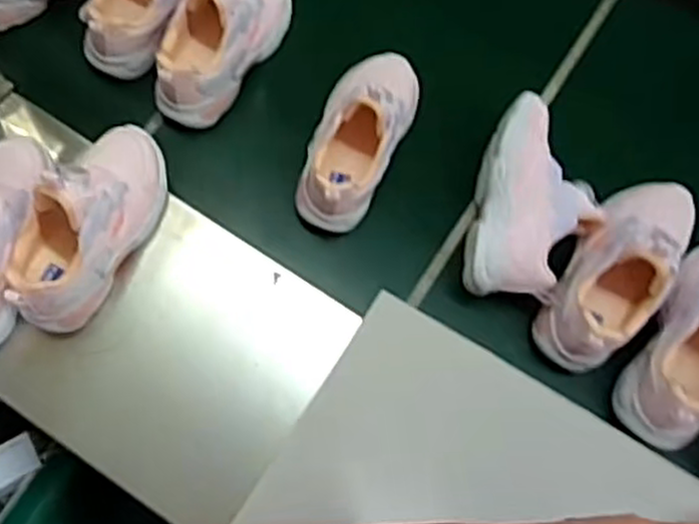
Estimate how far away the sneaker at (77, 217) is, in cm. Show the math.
Edges: (149, 133), (19, 315)
Actual size parallel to the image plane ≈ 18.9 cm
Apparent size = √((149 - 19)² + (315 - 133)²) = 224 px
Focal length ≈ 750 px
Distance from the camera = focal length × actual size / apparent size = 750 × 18.9 / 224 = 63.3 cm
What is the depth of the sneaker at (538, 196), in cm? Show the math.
Edges: (527, 91), (488, 296)
Actual size parallel to the image plane ≈ 19.4 cm
Apparent size = √((527 - 488)² + (296 - 91)²) = 209 px
Distance from the camera = focal length × actual size / apparent size = 750 × 19.4 / 209 = 69.6 cm
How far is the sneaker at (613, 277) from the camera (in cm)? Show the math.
Edges: (668, 183), (567, 372)
Actual size parallel to the image plane ≈ 18.9 cm
Apparent size = √((668 - 567)² + (372 - 183)²) = 214 px
Distance from the camera = focal length × actual size / apparent size = 750 × 18.9 / 214 = 66.2 cm
